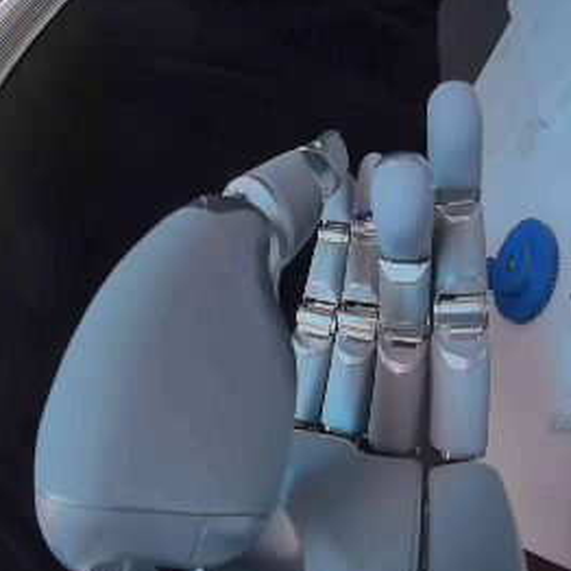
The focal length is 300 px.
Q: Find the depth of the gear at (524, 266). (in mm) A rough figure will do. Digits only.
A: 166
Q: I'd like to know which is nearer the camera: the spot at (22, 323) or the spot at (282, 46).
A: spot at (22, 323)
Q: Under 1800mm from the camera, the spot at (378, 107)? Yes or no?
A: Yes
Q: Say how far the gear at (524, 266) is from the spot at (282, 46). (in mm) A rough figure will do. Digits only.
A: 821
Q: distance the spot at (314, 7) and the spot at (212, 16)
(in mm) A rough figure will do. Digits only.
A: 335
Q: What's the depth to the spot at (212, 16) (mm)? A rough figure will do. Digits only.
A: 766
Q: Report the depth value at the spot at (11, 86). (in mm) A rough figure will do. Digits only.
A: 699
